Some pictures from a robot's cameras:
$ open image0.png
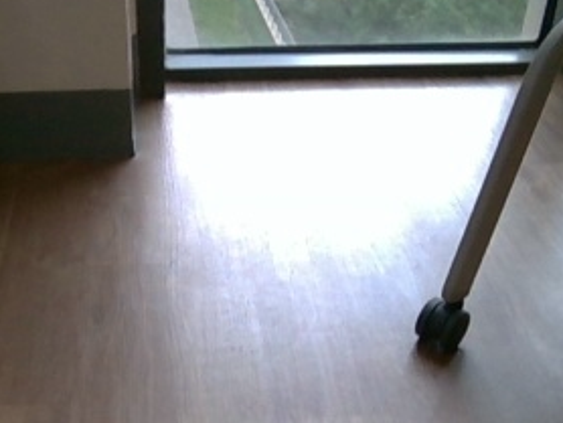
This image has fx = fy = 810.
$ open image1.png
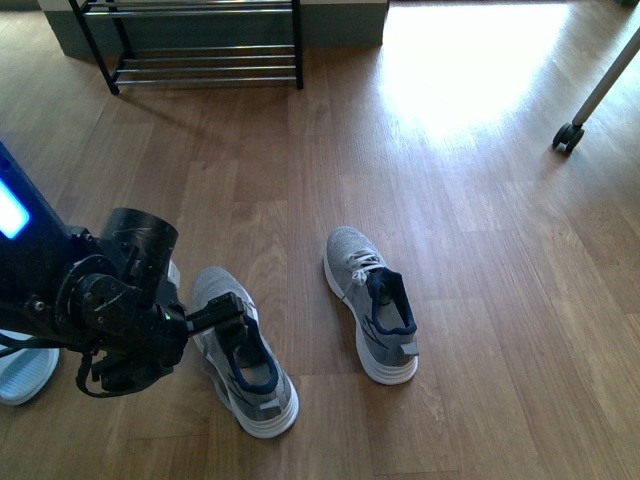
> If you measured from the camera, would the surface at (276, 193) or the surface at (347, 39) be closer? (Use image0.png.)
The surface at (276, 193) sits closer.
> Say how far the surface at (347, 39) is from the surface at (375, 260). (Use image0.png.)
Roughly 0.8 metres.
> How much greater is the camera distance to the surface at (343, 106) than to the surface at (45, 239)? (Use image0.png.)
About 0.5 metres.
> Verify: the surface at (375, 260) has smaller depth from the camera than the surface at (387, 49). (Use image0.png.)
Yes.
